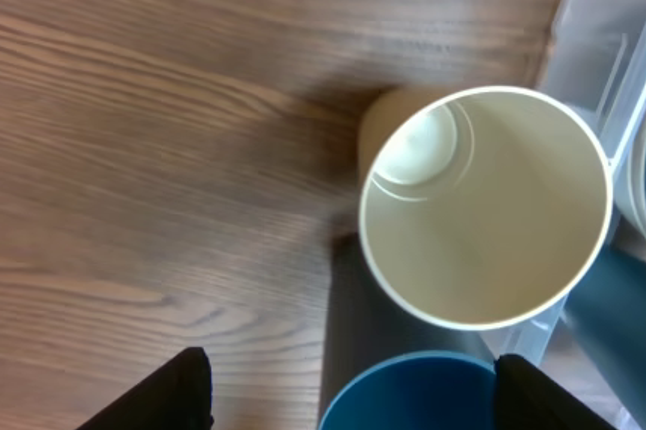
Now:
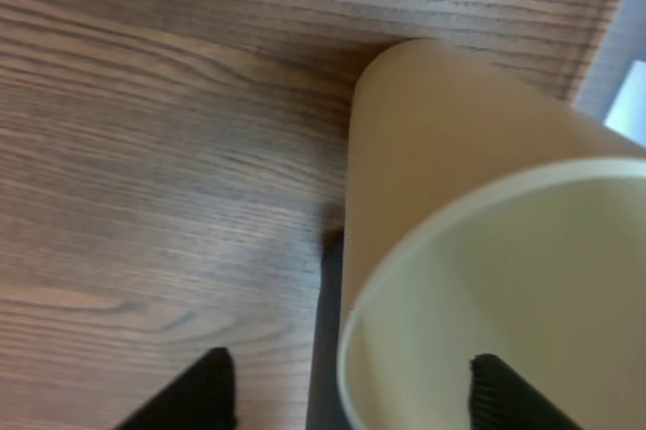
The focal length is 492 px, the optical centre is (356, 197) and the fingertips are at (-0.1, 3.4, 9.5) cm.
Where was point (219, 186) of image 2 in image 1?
[254, 196]
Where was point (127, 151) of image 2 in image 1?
[187, 165]
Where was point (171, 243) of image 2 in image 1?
[211, 243]
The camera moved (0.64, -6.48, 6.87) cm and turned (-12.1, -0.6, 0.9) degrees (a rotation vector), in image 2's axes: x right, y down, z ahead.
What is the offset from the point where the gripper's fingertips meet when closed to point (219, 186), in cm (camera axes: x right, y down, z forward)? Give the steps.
Same point in image 1: (254, 196)
Lens distortion: small
Corrected for the turn = (254, 196) rotated by (12.1, 0.6, -0.9) degrees = (256, 92)
Disparity in y = 92 - 186 = -94 px
Pixels from centre = 92 - 197 = -105 px
Depth = (focal length * move down - pixels from centre * move ahead) / disparity = (492 * (-6.48) - (-105) * 6.87) / (-94) = (-3188.16 - (-721.35)) / (-94) = -2466.81 / (-94) = 26.2 cm
Right of the camera = (x - centre x) * depth / focal length = (219 - 356) * 26.2 / 492 = -7.3 cm
Down from the camera = (y - centre y) * depth / focal length = (186 - 197) * 26.2 / 492 = -0.6 cm
From the fingertips = (right, down, depth) - fingertips = (-7.3, -0.6, 26.2) - (-0.1, 3.4, 9.5) = (-7.2, -4.0, 16.7) cm
Between the fingers? no
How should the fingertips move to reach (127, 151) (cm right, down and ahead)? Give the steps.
Same point in image 1: (187, 165)
Lens distortion: small
Corrected for the turn = (187, 165) rotated by (12.1, 0.6, -0.9) degrees = (185, 61)
Disparity in y = 61 - 151 = -90 px
Pixels from centre = 61 - 197 = -136 px
Depth = (focal length * move down - pixels from centre * move ahead) / disparity = (492 * (-6.48) - (-136) * 6.87) / (-90) = (-3188.16 - (-934.32)) / (-90) = -2253.84 / (-90) = 25.0 cm
Right of the camera = (x - centre x) * depth / focal length = (127 - 356) * 25.0 / 492 = -11.6 cm
Down from the camera = (y - centre y) * depth / focal length = (151 - 197) * 25.0 / 492 = -2.3 cm
From the fingertips = (right, down, depth) - fingertips = (-11.6, -2.3, 25.0) - (-0.1, 3.4, 9.5) = (-11.5, -5.7, 15.5) cm
Between the fingers? no
